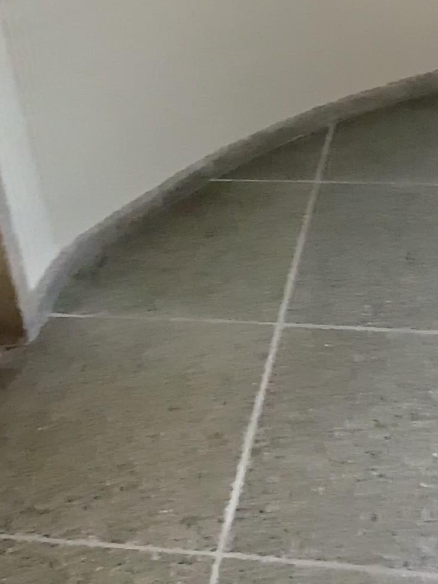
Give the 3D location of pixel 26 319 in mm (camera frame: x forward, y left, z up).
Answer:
(2450, 481, -66)

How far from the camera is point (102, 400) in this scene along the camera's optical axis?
2243mm

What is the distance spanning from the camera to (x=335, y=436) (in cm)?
206

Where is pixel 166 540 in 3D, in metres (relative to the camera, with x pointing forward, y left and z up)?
(1.89, 0.10, -0.47)

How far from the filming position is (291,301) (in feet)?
8.09

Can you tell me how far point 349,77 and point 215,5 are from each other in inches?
26.5

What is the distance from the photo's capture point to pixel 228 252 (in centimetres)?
268

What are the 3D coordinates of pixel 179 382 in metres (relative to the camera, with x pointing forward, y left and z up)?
(2.26, 0.09, -0.21)

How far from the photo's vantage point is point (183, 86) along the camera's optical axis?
2.87 meters

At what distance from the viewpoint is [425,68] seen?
134 inches

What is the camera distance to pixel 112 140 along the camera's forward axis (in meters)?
2.72

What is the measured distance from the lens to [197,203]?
2.92 m

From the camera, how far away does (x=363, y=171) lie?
298cm
